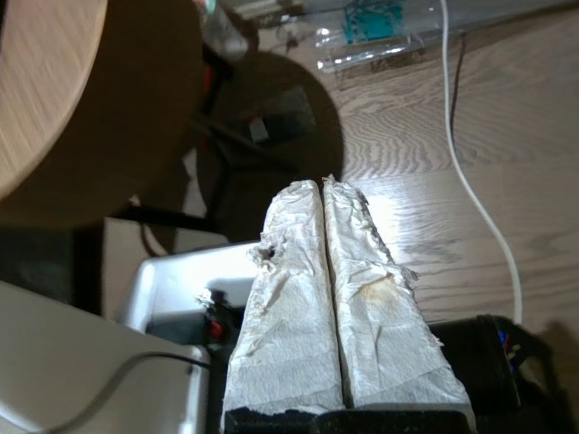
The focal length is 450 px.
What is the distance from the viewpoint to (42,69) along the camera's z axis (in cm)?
41.7

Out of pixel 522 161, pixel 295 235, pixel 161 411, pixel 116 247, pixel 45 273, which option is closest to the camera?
pixel 295 235

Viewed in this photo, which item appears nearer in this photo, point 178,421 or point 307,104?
point 178,421

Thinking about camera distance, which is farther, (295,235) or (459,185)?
(459,185)

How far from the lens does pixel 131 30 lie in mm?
422

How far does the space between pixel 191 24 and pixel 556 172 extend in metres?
0.66

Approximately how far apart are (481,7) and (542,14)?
15.0cm

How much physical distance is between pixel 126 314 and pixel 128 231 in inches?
14.69

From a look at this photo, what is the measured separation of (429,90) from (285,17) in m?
0.36

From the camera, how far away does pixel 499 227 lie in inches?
32.20

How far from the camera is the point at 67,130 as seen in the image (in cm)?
40.0

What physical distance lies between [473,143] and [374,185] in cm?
19.8

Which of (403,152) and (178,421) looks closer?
(178,421)

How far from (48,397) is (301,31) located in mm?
879

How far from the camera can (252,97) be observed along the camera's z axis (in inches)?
39.73

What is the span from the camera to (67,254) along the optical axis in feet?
3.30

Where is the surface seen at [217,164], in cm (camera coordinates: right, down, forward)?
(-16.5, -11.9, 102.9)

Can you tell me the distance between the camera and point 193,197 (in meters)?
1.05

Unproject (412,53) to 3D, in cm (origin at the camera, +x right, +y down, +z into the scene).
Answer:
(24.1, -32.2, 89.2)

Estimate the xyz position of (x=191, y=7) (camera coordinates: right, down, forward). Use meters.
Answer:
(-0.114, -0.243, 0.522)

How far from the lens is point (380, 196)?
892mm

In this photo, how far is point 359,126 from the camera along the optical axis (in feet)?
3.00

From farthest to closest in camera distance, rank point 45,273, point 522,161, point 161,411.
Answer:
point 45,273 → point 522,161 → point 161,411
